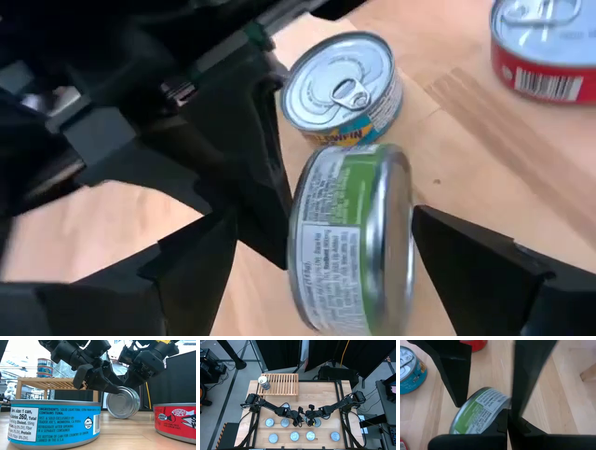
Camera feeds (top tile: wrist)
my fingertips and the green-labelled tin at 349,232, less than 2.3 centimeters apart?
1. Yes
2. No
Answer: 1. Yes
